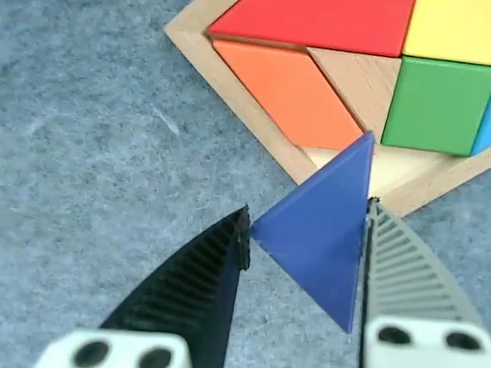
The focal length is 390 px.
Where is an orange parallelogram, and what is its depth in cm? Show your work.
Position in the image: (289, 94)
Edges: (262, 107), (316, 65)
Apparent size = √((316 − 262)² + (107 − 65)²) = 68 px
True size ≈ 2.6 cm
Depth = focal length × true size / apparent size = 390 × 2.6 / 68 = 14.9 cm
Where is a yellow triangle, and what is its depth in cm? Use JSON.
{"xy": [487, 7], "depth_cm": 13.1}
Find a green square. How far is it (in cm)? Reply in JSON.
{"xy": [439, 101], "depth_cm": 14.6}
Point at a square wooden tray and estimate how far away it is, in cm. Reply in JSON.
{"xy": [194, 42], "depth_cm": 14.1}
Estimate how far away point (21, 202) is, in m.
0.182
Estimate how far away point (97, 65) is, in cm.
15.3
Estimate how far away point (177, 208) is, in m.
0.182
